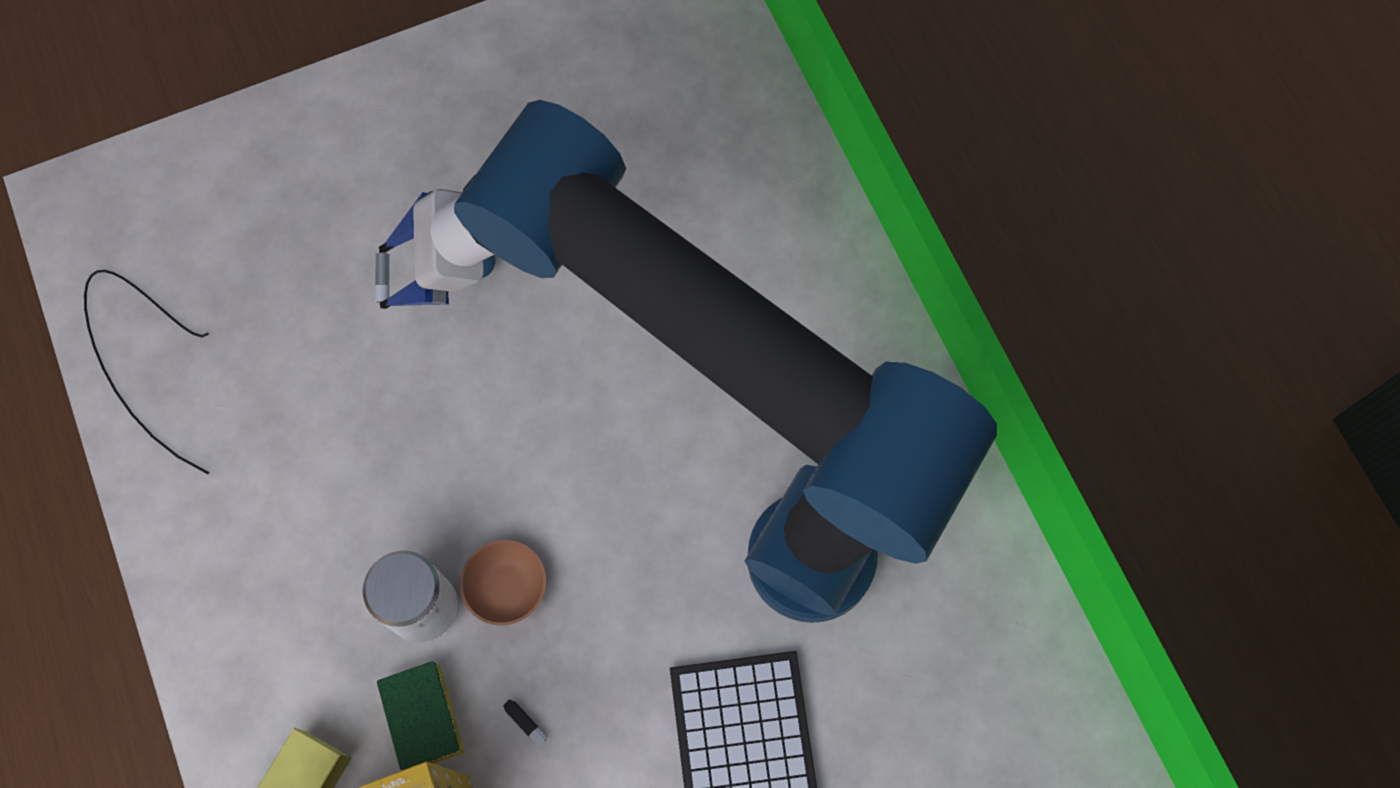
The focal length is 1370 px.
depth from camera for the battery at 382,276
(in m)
1.39 metres
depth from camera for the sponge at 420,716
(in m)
1.35 metres
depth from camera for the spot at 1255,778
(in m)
2.02 metres
